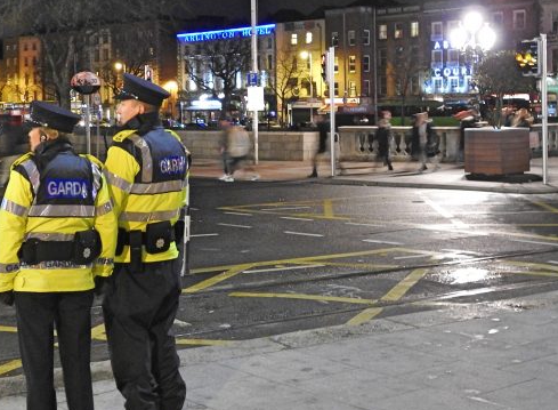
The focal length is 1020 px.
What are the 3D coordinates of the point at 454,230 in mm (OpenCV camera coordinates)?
(2683, 383, 15706)

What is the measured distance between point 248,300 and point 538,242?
5.79 m

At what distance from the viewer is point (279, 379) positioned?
6448mm

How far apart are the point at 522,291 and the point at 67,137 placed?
20.5ft

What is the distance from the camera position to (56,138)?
16.5ft

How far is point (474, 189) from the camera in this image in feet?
77.6

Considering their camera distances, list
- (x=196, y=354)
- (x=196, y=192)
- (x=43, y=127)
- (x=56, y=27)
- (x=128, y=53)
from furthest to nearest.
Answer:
(x=128, y=53) → (x=56, y=27) → (x=196, y=192) → (x=196, y=354) → (x=43, y=127)

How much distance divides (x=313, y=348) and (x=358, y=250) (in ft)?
20.2

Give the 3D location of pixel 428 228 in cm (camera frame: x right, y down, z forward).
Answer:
(230, 37, 1583)

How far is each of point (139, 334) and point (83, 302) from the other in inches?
19.0

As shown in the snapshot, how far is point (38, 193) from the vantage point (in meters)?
4.83

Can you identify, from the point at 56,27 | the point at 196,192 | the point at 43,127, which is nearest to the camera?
the point at 43,127

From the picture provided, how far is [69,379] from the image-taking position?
16.6 ft

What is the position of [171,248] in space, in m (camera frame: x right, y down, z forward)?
(-0.58, 0.23, 5.47)

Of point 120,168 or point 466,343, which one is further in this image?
point 466,343

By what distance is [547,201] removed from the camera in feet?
67.5

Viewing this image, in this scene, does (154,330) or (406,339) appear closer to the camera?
(154,330)

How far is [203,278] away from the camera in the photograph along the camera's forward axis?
1117 centimetres

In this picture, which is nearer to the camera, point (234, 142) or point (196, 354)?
point (196, 354)

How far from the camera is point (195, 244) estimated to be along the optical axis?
555 inches

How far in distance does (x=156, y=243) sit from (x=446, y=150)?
28.4 meters

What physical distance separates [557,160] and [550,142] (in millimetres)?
4036

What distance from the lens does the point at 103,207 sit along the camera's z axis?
5051mm
